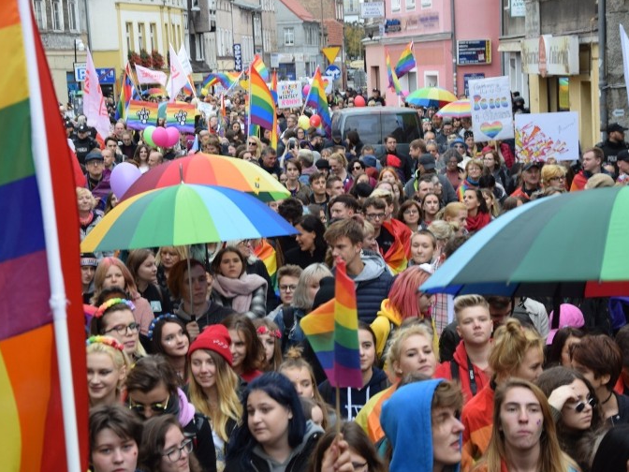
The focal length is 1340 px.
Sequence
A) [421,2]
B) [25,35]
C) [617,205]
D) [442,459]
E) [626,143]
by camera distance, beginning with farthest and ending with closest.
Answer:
[421,2] > [626,143] > [442,459] > [617,205] > [25,35]

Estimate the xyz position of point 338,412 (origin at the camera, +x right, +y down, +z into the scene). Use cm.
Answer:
(8, 61, 466)

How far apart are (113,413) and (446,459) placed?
1.34m

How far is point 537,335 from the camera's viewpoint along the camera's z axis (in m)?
6.73

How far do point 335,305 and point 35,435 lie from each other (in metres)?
1.54

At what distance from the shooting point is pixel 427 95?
98.6 feet

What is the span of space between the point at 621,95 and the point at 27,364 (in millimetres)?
18041

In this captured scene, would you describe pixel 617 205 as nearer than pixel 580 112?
Yes

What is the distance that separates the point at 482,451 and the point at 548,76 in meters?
23.5

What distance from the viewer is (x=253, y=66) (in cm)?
1905

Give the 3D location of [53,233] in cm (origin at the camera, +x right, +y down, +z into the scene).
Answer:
(-70, -1, 361)

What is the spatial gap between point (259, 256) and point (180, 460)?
228 inches

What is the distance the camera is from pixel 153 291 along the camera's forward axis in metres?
9.91

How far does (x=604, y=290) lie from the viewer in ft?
20.5

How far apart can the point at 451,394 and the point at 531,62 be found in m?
24.7

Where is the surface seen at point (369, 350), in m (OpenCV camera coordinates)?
(0.29, 0.61, 7.13)

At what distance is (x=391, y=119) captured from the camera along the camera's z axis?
23737 mm

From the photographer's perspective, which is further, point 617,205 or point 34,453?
point 617,205

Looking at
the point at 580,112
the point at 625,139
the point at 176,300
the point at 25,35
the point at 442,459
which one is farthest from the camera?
the point at 580,112

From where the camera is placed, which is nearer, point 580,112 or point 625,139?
point 625,139

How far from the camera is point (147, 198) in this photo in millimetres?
8446

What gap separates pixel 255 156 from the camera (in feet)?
63.2

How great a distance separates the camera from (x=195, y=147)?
20149mm
